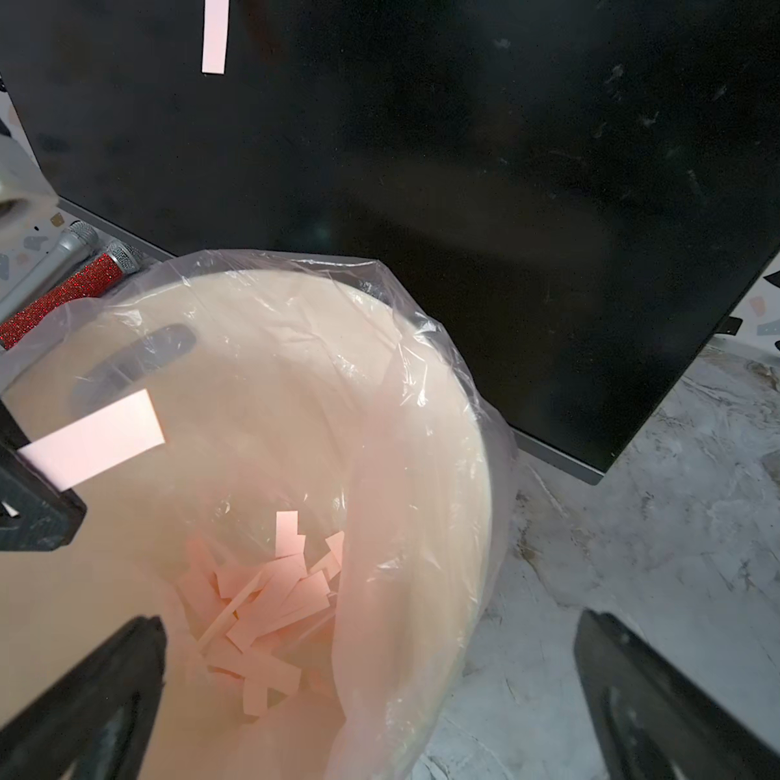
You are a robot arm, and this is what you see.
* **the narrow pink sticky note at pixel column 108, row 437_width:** 19 mm
